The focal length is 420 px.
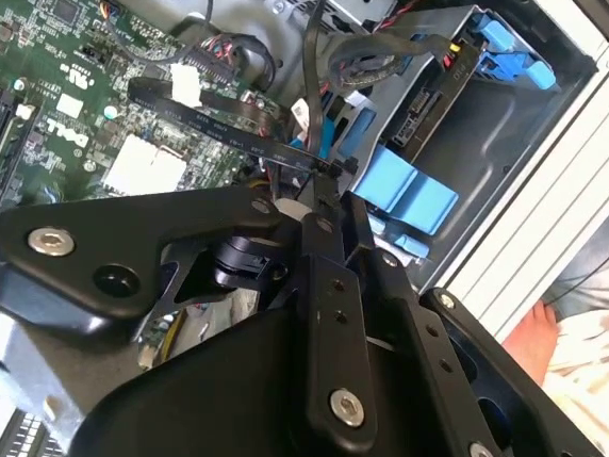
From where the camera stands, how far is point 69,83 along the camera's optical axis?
10.86 inches

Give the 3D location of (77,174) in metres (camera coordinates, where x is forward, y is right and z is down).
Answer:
(0.299, -0.160, -0.038)

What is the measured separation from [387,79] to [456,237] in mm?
94

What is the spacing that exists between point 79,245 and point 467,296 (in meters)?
0.46

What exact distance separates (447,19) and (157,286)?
186mm

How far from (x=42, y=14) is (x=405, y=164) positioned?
23.8cm

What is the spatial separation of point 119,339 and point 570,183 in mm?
482

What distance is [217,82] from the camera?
0.968ft

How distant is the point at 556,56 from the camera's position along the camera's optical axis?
19.7 cm

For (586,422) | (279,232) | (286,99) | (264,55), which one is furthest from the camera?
(586,422)

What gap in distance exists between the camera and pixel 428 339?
0.289ft

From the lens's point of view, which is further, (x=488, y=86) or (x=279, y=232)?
(x=488, y=86)

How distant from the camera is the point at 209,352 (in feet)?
0.23

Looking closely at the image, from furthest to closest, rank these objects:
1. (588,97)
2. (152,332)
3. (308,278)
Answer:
1. (152,332)
2. (588,97)
3. (308,278)

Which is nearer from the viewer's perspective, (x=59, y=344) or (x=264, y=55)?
(x=59, y=344)

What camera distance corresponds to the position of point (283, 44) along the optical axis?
0.31 meters

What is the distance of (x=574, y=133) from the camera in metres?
0.41

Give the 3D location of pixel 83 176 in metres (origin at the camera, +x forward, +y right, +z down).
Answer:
(0.301, -0.156, -0.037)

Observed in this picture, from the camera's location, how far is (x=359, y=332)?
8.1 centimetres

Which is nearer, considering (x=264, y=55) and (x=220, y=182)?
(x=264, y=55)

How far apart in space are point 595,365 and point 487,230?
2.131ft

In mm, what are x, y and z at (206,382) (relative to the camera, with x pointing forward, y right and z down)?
(66, -15, 24)

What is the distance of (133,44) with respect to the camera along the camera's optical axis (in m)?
0.28
